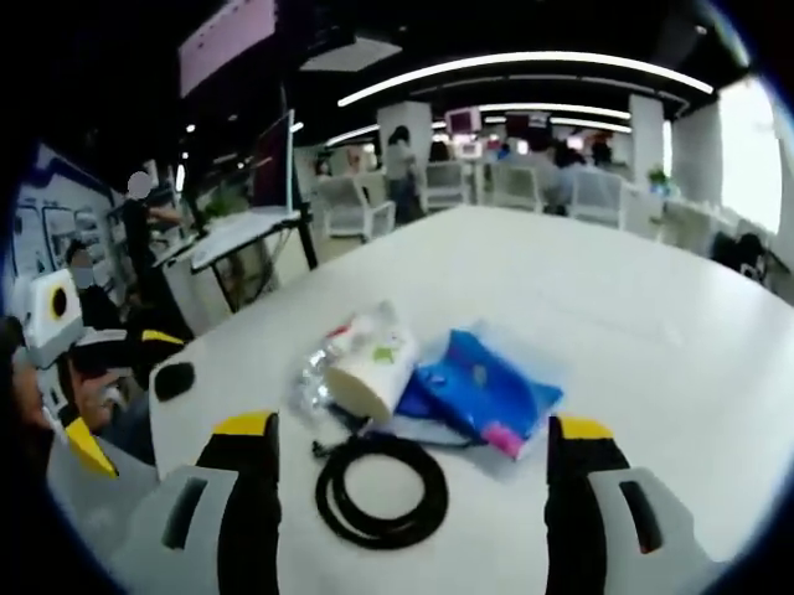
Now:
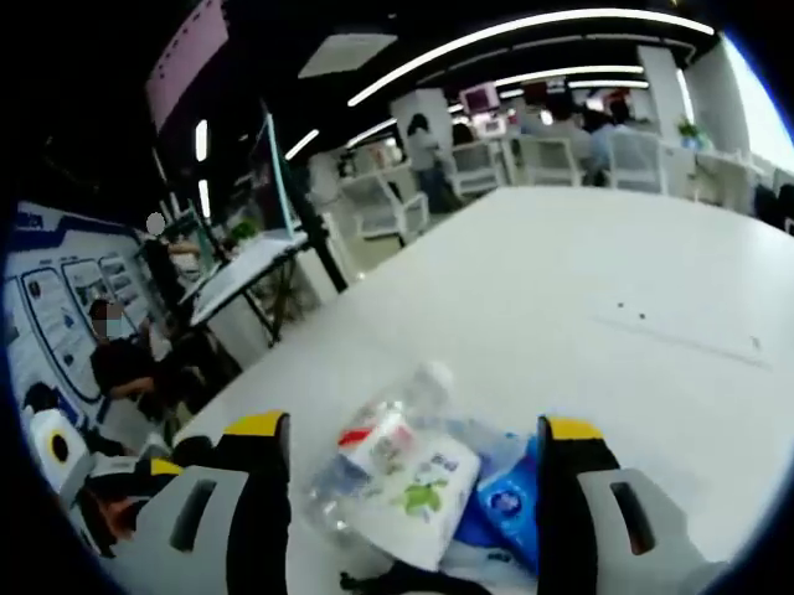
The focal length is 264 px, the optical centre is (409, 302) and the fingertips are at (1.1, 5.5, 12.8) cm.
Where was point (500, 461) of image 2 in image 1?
[433, 355]
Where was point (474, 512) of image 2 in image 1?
[414, 388]
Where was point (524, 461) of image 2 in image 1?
[449, 356]
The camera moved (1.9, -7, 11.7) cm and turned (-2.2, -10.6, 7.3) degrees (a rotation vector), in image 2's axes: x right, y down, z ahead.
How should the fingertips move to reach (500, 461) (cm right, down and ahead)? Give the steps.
Match in image 1: (433, 355)
Lens distortion: too large to triangulate
Estimated depth ≈ 16.6 cm
Right of the camera ≈ 6.9 cm
Down from the camera ≈ 12.2 cm
From the fingertips = (right, down, depth) − fingertips = (6.9, 12.2, 16.6) − (1.1, 5.5, 12.8) = (5.8, 6.7, 3.8) cm
Between the fingers? no
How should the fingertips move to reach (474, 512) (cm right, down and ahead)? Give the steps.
Match in image 1: (414, 388)
Lens distortion: too large to triangulate
Estimated depth ≈ 13.3 cm
Right of the camera ≈ 4.4 cm
Down from the camera ≈ 14.4 cm
From the fingertips = (right, down, depth) − fingertips = (4.4, 14.4, 13.3) − (1.1, 5.5, 12.8) = (3.3, 8.9, 0.5) cm
Between the fingers? no
